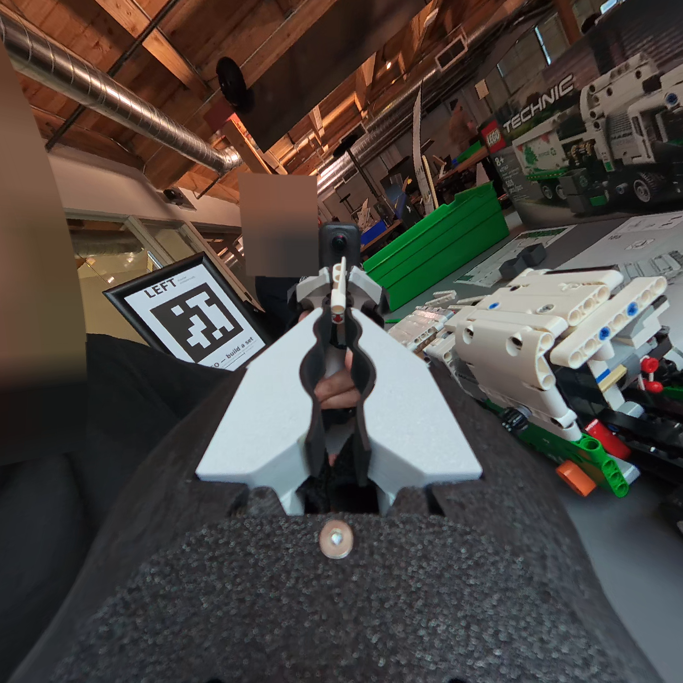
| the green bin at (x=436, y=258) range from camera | 22.0 inches |
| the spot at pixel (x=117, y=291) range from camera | 23.0 inches |
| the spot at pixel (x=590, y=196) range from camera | 14.2 inches |
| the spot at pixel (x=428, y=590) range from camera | 1.7 inches |
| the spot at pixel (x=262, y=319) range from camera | 45.6 inches |
